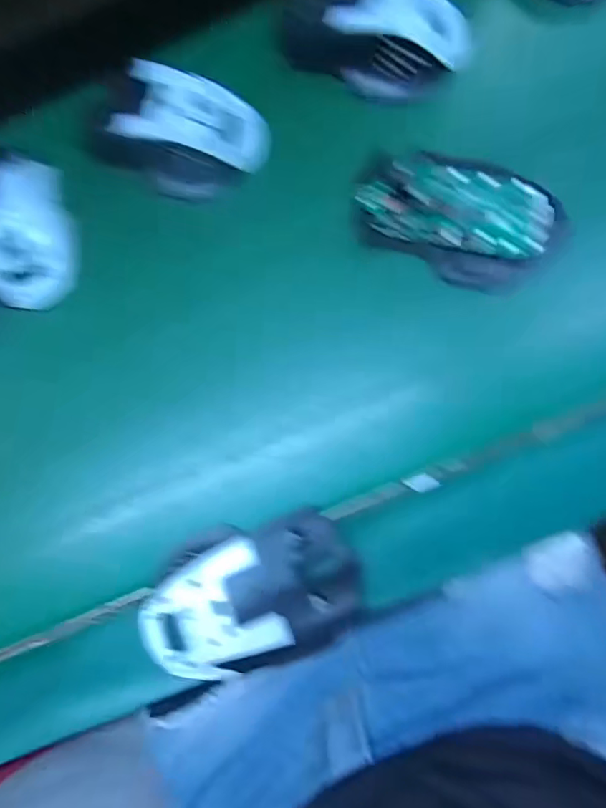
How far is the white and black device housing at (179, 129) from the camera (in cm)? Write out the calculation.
Endpoints: (111, 91), (257, 171)
True size ~ 10.5 cm
Size in the image = sqrt((257 - 111)**2 + (171 - 91)**2) = 166 px
Focal length ~ 510 px
Distance = focal length * true size / size in the image = 510 * 10.5 / 166 = 32.3 cm
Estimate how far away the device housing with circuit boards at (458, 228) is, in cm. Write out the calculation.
Endpoints: (364, 166), (551, 255)
True size ~ 11.9 cm
Size in the image = sqrt((551 - 364)**2 + (255 - 166)**2) = 207 px
Distance = focal length * true size / size in the image = 510 * 11.9 / 207 = 29.3 cm
